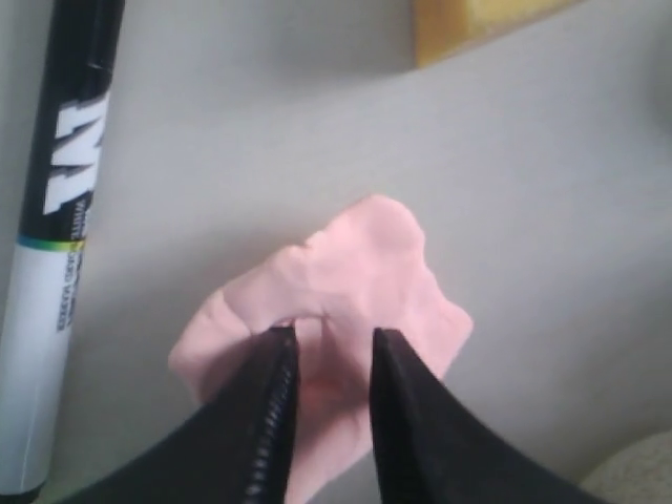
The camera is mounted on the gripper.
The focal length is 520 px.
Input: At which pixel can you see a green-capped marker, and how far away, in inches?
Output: Not visible
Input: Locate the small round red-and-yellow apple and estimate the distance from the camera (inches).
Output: Not in view
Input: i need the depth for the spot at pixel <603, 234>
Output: 6.1 in
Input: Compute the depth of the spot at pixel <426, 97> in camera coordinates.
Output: 5.6 in
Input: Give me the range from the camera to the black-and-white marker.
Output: 4.9 in
